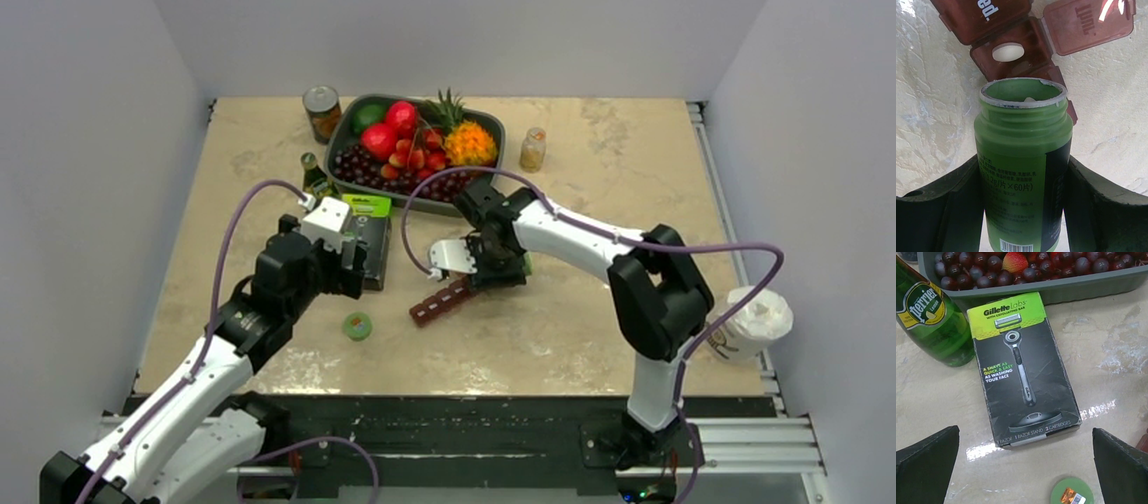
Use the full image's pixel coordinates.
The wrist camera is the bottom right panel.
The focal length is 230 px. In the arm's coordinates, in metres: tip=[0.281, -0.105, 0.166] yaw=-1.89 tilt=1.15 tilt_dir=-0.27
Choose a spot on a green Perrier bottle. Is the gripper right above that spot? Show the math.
Green Perrier bottle: at (922, 311)
Spot straight below the gripper: (1042, 450)
Offset right in the picture ≈ -0.107 m
Offset up in the picture ≈ 0.124 m
Picture right, in the arm's axes = (cos(yaw), sin(yaw)) = (cos(-1.89), sin(-1.89)) = (-0.314, -0.949)
Picture up, in the arm's axes = (-sin(yaw), cos(yaw)) = (0.949, -0.314)
Move = offset right * picture right + offset up * picture up = -0.107 * (-0.314, -0.949) + 0.124 * (0.949, -0.314) = (0.151, 0.063) m
Target = tip + move = (0.281, -0.105) + (0.151, 0.063) = (0.432, -0.042) m
Length of the move = sqrt(0.151^2 + 0.063^2) = 0.164 m
Lined up (within 0.02 m)? 0.164 >= 0.02, so no
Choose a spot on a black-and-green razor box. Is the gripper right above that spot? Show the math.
Black-and-green razor box: at (1019, 370)
Spot straight below the gripper: (1042, 450)
Offset right in the picture ≈ -0.023 m
Offset up in the picture ≈ 0.087 m
Picture right, in the arm's axes = (cos(yaw), sin(yaw)) = (cos(-1.89), sin(-1.89)) = (-0.314, -0.949)
Picture up, in the arm's axes = (-sin(yaw), cos(yaw)) = (0.949, -0.314)
Move = offset right * picture right + offset up * picture up = -0.023 * (-0.314, -0.949) + 0.087 * (0.949, -0.314) = (0.090, -0.005) m
Target = tip + move = (0.281, -0.105) + (0.090, -0.005) = (0.371, -0.110) m
Length of the move = sqrt(0.090^2 + (-0.005)^2) = 0.090 m
Lined up (within 0.02 m)? 0.090 >= 0.02, so no
